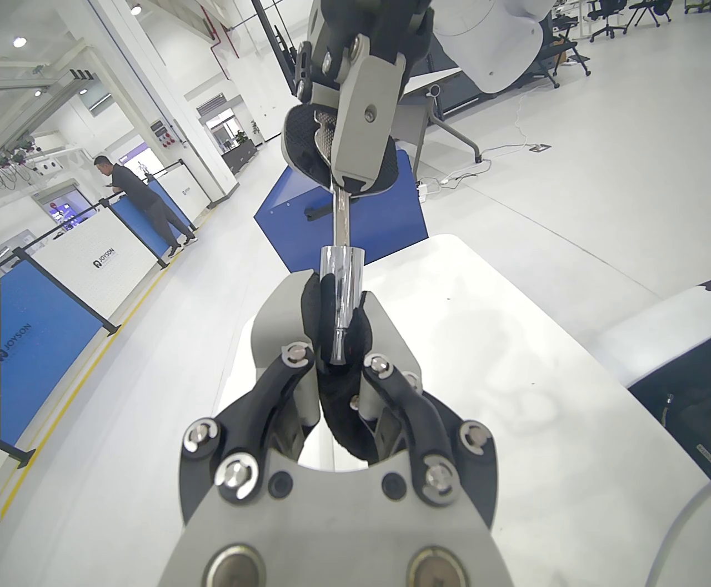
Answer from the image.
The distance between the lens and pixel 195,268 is 334.2cm.
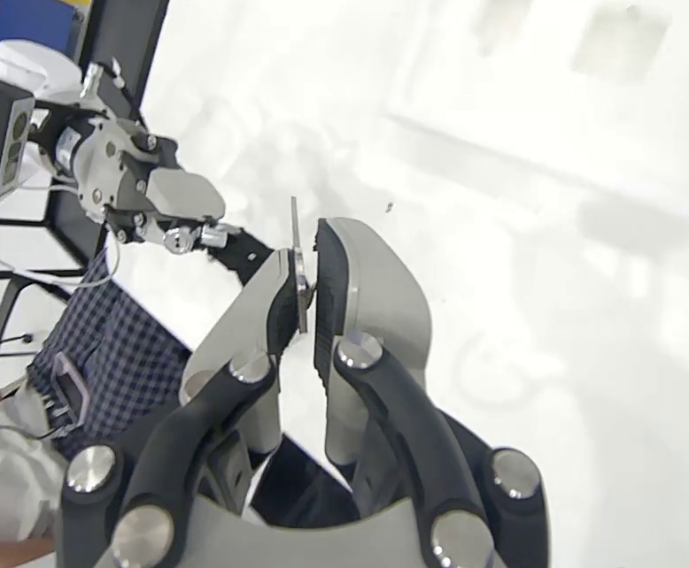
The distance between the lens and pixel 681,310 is 31.5cm.
